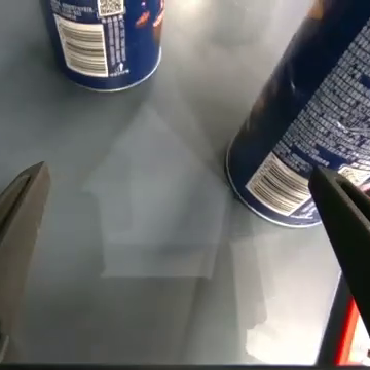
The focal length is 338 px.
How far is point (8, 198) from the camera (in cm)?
9.7
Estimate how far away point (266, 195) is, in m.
0.15
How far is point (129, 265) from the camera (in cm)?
15.1
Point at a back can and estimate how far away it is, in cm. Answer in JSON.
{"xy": [100, 42], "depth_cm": 16.1}
